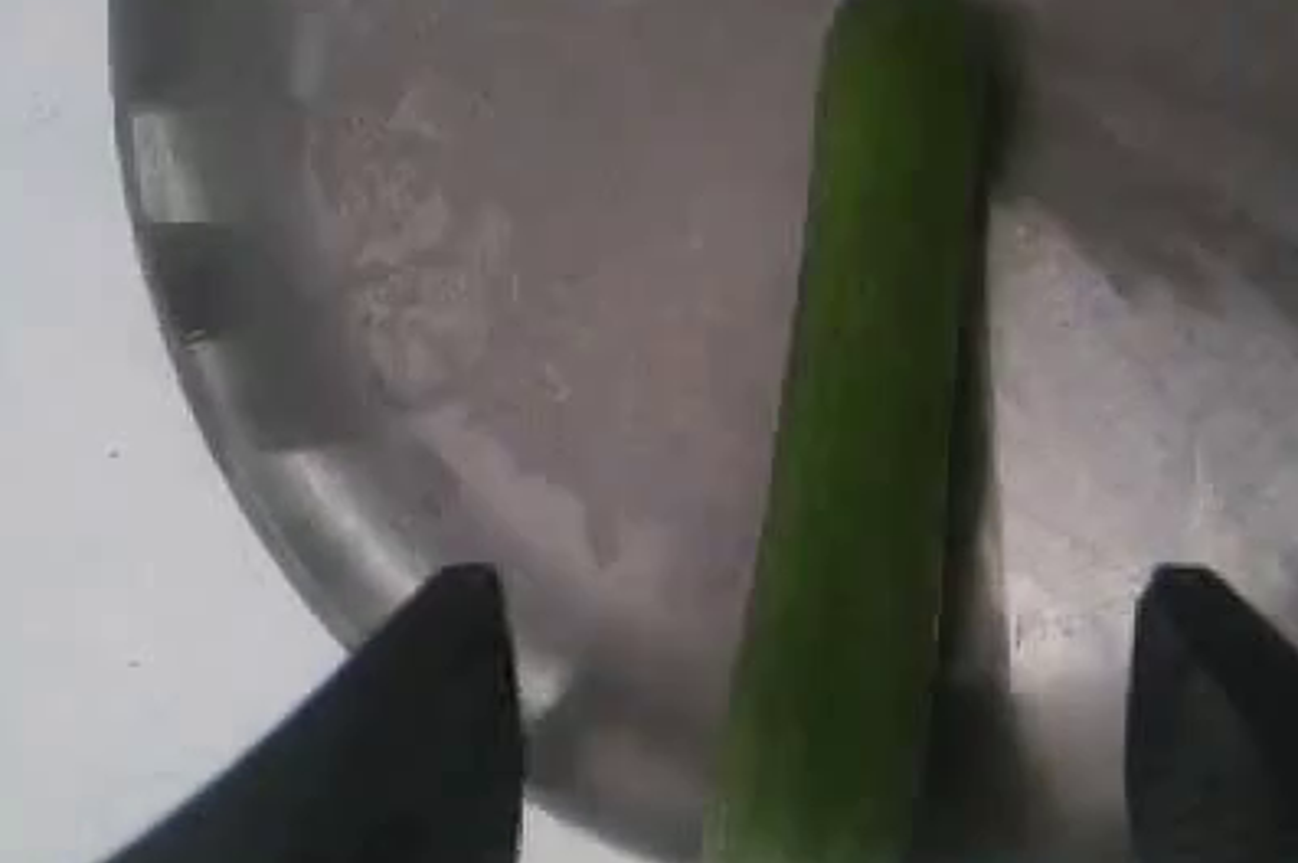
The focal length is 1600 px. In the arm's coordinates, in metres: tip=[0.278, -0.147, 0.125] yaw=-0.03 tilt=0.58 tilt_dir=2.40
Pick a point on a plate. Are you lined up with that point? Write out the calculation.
Plate: pixel (416, 197)
Where the gripper would land: (1164, 498)
Error right in the picture ≈ -0.122 m
Error up in the picture ≈ 0.042 m
Picture right, in the arm's axes = (cos(yaw), sin(yaw)) = (cos(-0.03), sin(-0.03)) = (1.000, -0.030)
Picture up, in the arm's axes = (-sin(yaw), cos(yaw)) = (0.030, 1.000)
Move = error right · picture right + error up · picture up = -0.122 · (1.000, -0.030) + 0.042 · (0.030, 1.000) = (-0.121, 0.046) m
New position = tip + move = (0.278, -0.147) + (-0.121, 0.046) = (0.157, -0.101) m
Distance to move = √((-0.121)² + 0.046²) = 0.129 m
Lined up (within 0.02 m)? 0.129 ≥ 0.02, so no
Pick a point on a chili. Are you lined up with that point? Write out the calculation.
Chili: pixel (854, 488)
Where the gripper would land: (1164, 498)
Error right in the picture ≈ -0.034 m
Error up in the picture ≈ 0.002 m
Picture right, in the arm's axes = (cos(yaw), sin(yaw)) = (cos(-0.03), sin(-0.03)) = (1.000, -0.030)
Picture up, in the arm's axes = (-sin(yaw), cos(yaw)) = (0.030, 1.000)
Move = error right · picture right + error up · picture up = -0.034 · (1.000, -0.030) + 0.002 · (0.030, 1.000) = (-0.034, 0.003) m
New position = tip + move = (0.278, -0.147) + (-0.034, 0.003) = (0.244, -0.144) m
Distance to move = √((-0.034)² + 0.003²) = 0.034 m
Lined up (within 0.02 m)? 0.034 ≥ 0.02, so no
